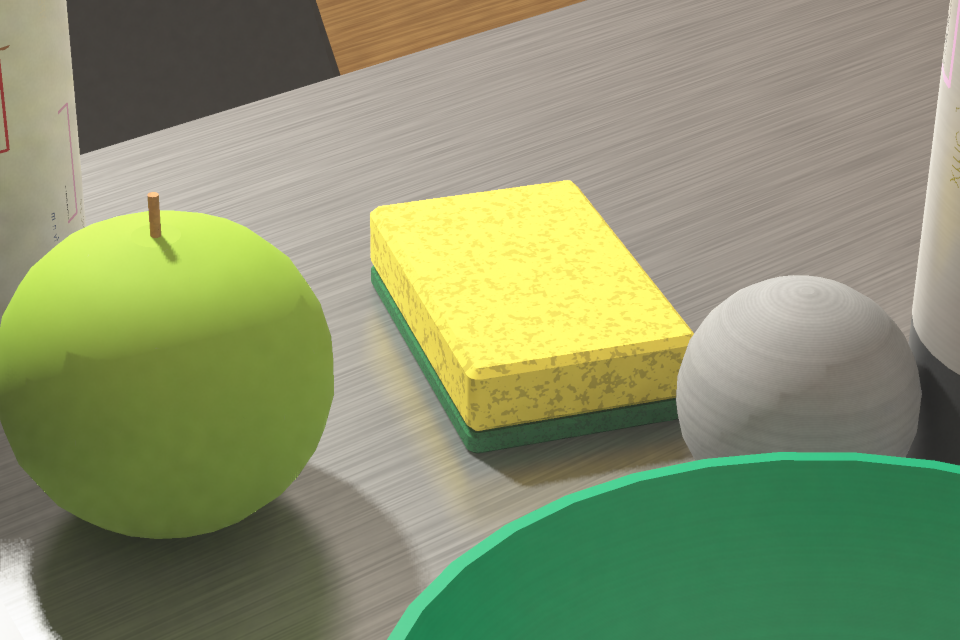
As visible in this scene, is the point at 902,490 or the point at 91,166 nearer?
the point at 902,490

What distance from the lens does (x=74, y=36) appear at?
152.8cm

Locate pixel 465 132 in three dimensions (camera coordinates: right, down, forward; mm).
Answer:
(-5, -60, 717)

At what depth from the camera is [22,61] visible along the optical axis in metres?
0.56

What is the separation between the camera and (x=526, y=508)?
538 mm

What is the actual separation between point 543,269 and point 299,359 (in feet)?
0.35

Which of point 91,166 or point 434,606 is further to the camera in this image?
point 91,166

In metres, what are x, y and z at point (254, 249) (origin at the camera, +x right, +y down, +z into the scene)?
(-0.051, -0.016, 0.509)

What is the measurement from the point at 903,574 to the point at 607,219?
0.732ft

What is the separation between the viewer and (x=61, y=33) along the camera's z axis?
57.3 cm

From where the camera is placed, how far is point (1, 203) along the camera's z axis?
57.1cm

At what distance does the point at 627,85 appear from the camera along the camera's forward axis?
75.0cm

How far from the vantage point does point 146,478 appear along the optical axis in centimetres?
49.0

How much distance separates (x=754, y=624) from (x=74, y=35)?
114.4 cm

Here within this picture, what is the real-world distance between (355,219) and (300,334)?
0.17 metres

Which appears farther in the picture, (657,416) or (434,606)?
(657,416)

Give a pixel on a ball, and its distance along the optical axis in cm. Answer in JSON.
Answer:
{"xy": [798, 374], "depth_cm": 50.2}

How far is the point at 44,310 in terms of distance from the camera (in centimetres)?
49.4
